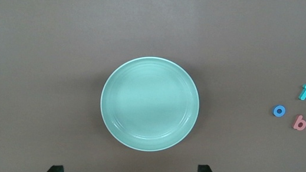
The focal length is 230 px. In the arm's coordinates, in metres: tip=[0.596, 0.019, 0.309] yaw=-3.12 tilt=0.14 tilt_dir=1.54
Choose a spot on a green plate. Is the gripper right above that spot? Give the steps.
Green plate: pixel (149, 103)
Where the gripper would land: (141, 80)
Offset right in the image ≈ 0.017 m
Offset up in the image ≈ -0.051 m
Image right, in the arm's axes = (cos(yaw), sin(yaw)) = (cos(-3.12), sin(-3.12)) = (-1.000, -0.022)
Image up, in the arm's axes = (-sin(yaw), cos(yaw)) = (0.022, -1.000)
Move = offset right * image right + offset up * image up = 0.017 * (-1.000, -0.022) + (-0.051) * (0.022, -1.000) = (-0.018, 0.051) m
Target = tip + move = (0.596, 0.019) + (-0.018, 0.051) = (0.578, 0.070) m
Distance to move = sqrt((-0.018)^2 + 0.051^2) = 0.054 m
Lined up (within 0.02 m)? 0.054 >= 0.02, so no
